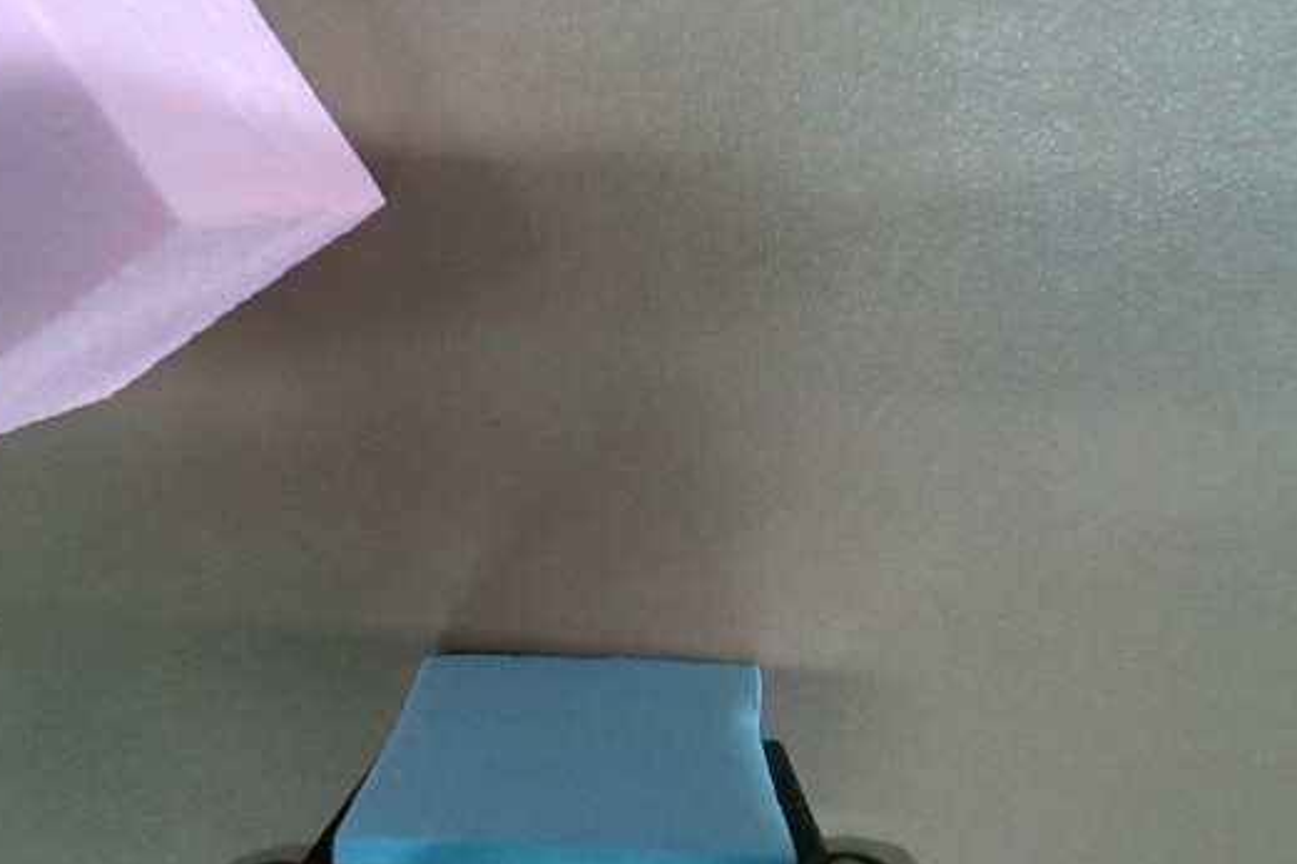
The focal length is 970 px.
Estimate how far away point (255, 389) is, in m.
0.161
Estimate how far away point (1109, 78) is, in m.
0.139
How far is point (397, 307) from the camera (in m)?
0.156
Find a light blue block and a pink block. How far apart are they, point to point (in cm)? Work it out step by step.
Light blue block: at (566, 855), depth: about 11.5 cm
Pink block: at (95, 155), depth: about 9.2 cm
Offset in the image plane: about 8.9 cm
Depth offset = 11.5 - 9.2 = 2.3 cm
Straight-line distance = sqrt(offset in the image plane^2 + depth offset^2) = sqrt(8.9^2 + 2.3^2) = 9.2 cm
